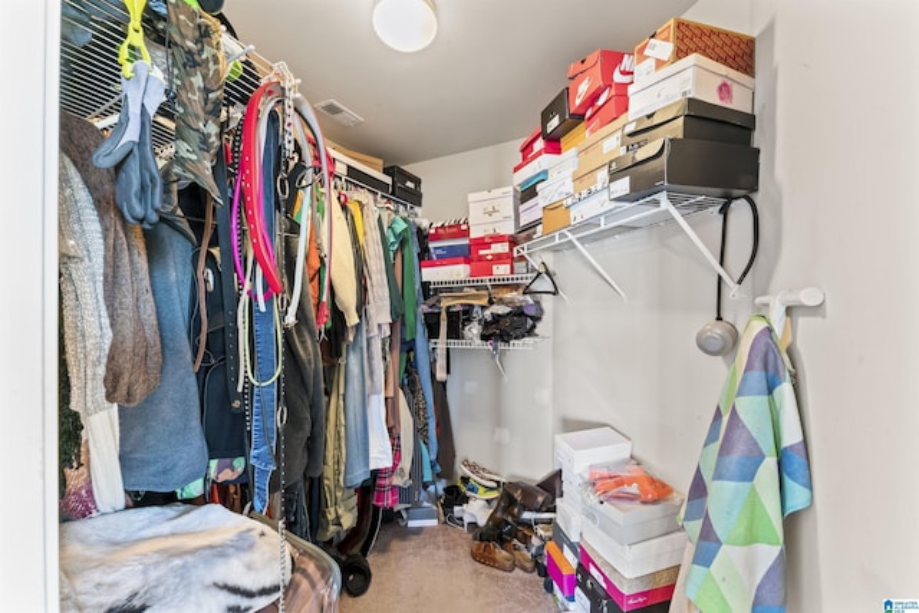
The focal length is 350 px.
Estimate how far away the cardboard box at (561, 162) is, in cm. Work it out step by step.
Edges: (576, 149), (547, 179)
Actual size ≈ 15.7 cm
Size in pixels = √((576 - 547)² + (179 - 149)²) = 42 px
Distance = focal length · actual size / size in pixels = 350 · 15.7 / 42 = 130.8 cm
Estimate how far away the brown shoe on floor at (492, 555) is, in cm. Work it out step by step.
Edges: (470, 548), (515, 562)
Actual size ≈ 21.6 cm
Size in pixels = √((515 - 470)² + (562 - 548)²) = 47 px
Distance = focal length · actual size / size in pixels = 350 · 21.6 / 47 = 160.9 cm
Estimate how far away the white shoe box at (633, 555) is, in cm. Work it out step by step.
Edges: (581, 538), (684, 550)
Actual size ≈ 29.5 cm
Size in pixels = √((684 - 581)² + (550 - 538)²) = 104 px
Distance = focal length · actual size / size in pixels = 350 · 29.5 / 104 = 99.3 cm
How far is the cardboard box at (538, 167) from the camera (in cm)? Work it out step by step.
Edges: (515, 187), (559, 154)
Actual size ≈ 23.7 cm
Size in pixels = √((559 - 515)² + (187 - 154)²) = 55 px
Distance = focal length · actual size / size in pixels = 350 · 23.7 / 55 = 150.8 cm
